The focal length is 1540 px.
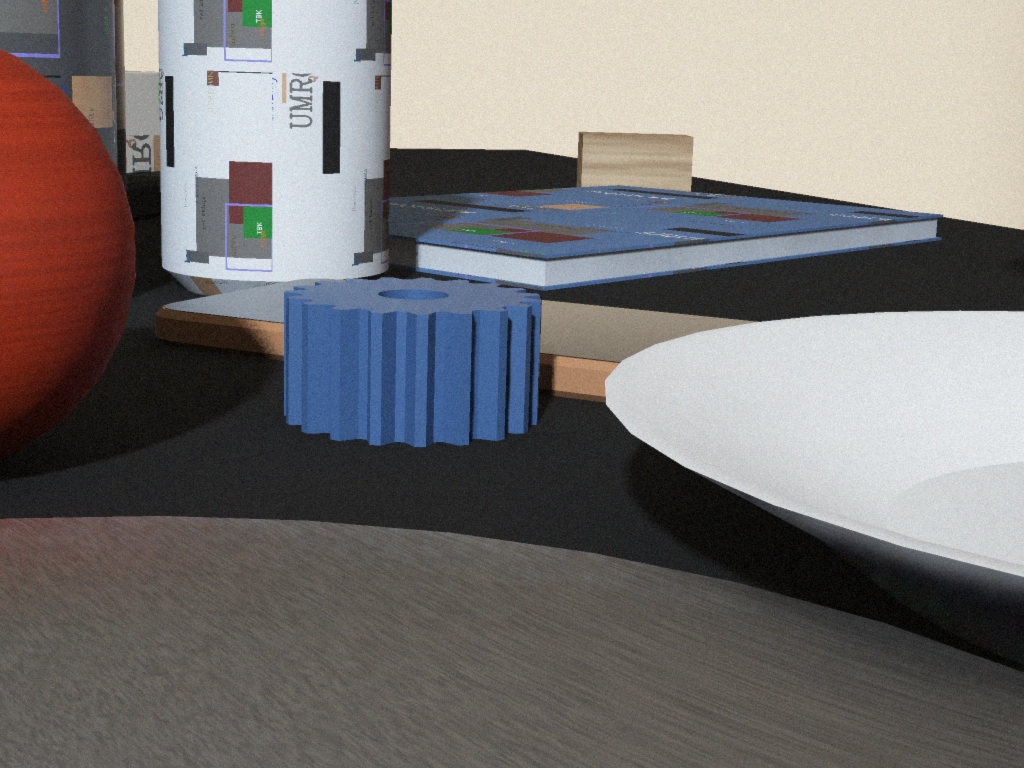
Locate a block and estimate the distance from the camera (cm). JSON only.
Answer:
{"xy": [635, 160], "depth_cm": 76.4}

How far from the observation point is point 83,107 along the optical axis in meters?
0.38

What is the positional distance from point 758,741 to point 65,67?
0.30 m

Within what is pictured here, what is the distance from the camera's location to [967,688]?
12.6 centimetres

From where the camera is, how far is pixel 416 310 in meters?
0.26

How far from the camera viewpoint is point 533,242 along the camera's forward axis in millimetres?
480

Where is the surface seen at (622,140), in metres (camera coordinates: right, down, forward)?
(0.055, -0.120, 0.762)

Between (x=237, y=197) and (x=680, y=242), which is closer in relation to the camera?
(x=237, y=197)

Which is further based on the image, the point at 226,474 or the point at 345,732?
the point at 226,474

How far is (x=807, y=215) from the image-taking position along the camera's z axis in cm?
60.5

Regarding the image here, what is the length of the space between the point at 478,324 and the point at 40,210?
0.08 meters

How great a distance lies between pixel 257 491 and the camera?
0.754ft

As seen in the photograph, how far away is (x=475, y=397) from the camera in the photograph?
265 mm

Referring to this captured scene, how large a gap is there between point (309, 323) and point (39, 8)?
0.15 metres

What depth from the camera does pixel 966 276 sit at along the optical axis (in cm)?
51.3

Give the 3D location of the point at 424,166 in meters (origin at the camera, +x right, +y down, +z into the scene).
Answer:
(-0.057, -0.141, 1.001)

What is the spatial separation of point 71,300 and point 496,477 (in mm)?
70

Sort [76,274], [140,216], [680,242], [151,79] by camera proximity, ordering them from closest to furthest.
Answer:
[76,274] < [680,242] < [140,216] < [151,79]

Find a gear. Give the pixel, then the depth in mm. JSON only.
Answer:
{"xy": [411, 360], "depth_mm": 258}
